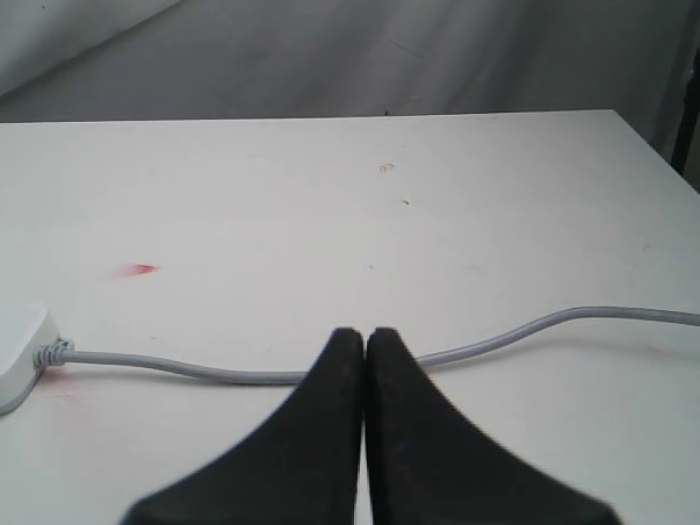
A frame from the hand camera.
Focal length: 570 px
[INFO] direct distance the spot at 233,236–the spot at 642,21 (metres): 0.753
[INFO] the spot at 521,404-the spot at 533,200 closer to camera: spot at 521,404
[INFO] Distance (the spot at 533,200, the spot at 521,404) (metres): 0.235
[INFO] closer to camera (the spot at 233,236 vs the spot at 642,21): spot at 233,236
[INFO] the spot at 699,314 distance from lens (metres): 0.391
